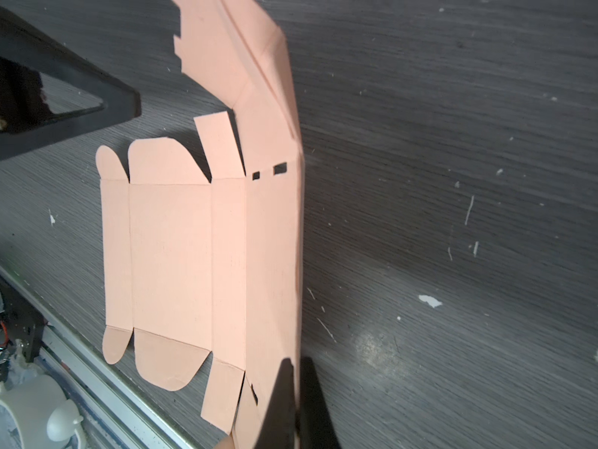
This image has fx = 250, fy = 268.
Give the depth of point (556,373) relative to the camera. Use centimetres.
13.9 centimetres
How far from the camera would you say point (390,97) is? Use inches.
6.4 inches
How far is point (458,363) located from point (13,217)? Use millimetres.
525 millimetres
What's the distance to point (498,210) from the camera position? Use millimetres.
146 millimetres
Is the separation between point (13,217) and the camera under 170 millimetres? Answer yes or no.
No
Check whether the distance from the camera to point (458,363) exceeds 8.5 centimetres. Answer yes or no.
Yes
